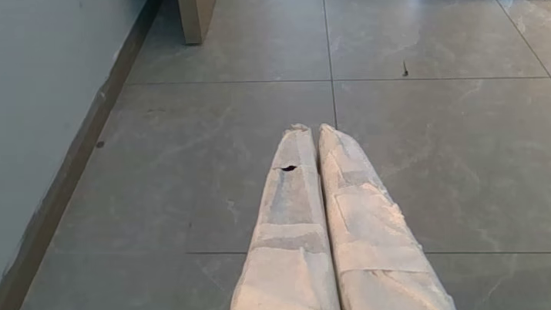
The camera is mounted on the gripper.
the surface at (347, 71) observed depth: 1.5 m.
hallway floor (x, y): (470, 176)
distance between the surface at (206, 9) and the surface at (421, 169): 0.9 m.
